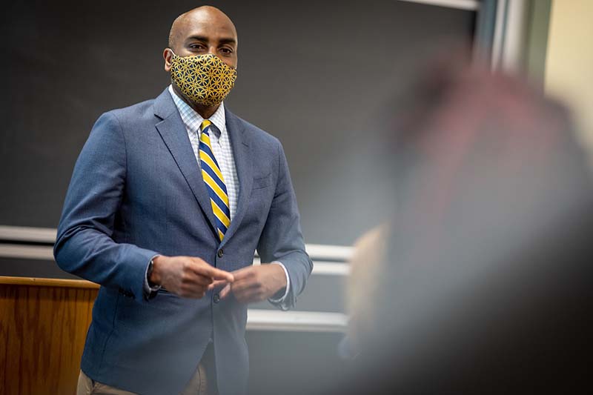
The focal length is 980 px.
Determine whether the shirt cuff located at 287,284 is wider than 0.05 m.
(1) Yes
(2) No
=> (1)
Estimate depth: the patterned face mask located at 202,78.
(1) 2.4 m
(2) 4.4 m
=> (1)
